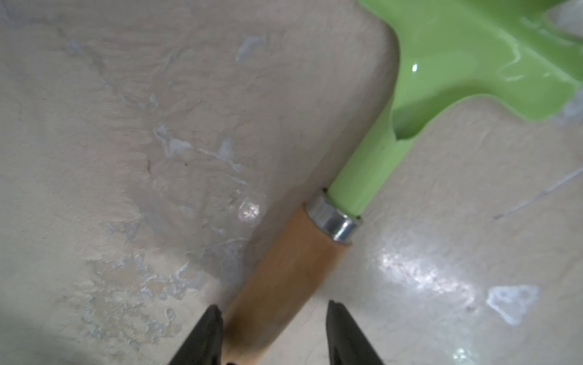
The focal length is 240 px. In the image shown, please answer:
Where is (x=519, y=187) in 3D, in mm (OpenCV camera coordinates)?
(76, 2, 86)

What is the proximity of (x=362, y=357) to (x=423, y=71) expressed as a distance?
0.079 metres

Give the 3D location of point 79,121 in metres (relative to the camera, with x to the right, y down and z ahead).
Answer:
(-0.095, -0.025, 0.102)

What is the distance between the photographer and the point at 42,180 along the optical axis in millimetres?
113

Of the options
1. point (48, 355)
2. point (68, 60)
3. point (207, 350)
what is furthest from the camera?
point (48, 355)

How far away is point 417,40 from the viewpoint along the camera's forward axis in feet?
0.235

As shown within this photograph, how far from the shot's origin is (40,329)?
0.141m

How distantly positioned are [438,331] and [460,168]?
0.064 metres

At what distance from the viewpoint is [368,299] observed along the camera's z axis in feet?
0.344

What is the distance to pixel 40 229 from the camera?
12.1 cm

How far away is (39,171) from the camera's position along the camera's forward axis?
0.112 m

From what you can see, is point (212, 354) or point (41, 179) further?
point (41, 179)

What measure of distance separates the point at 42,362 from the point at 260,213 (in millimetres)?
183

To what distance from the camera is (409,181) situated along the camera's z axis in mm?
91

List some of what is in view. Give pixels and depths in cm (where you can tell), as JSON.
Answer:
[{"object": "table", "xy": [91, 120], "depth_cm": 10.1}, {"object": "hand rake", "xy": [360, 182]}]

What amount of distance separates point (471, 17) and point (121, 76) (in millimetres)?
121

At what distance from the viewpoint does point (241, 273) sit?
110mm
